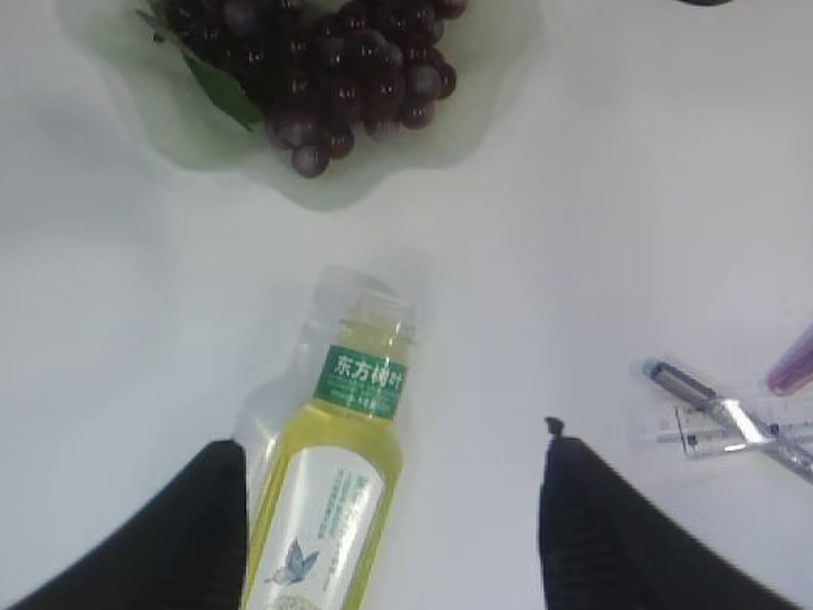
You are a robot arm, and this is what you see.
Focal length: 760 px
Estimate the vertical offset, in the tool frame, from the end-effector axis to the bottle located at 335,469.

Down 4.8 in.

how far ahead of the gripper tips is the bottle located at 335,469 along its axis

Approximately 7.3 in.

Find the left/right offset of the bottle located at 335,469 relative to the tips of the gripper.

Left 0.9 in.

